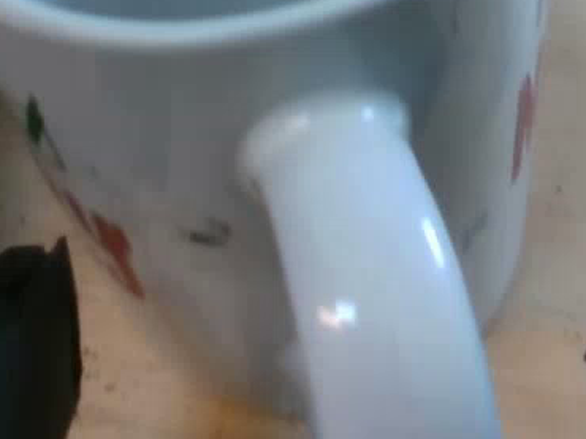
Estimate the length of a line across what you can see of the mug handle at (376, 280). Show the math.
Physical size ≈ 1.7 cm
Endpoints: (289, 304), (454, 259)
Apparent size = √((454 − 289)² + (304 − 259)²) = 171 px
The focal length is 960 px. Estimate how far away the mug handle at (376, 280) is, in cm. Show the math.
Depth = focal length × physical size ÷ apparent size = 960 × 1.7 ÷ 171 = 9.5 cm
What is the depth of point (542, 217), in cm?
18.8
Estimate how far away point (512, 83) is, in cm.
12.6
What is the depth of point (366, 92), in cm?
10.4
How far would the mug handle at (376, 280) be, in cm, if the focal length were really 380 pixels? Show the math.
Depth = focal length × physical size ÷ apparent size = 380 × 1.7 ÷ 171 = 3.8 cm
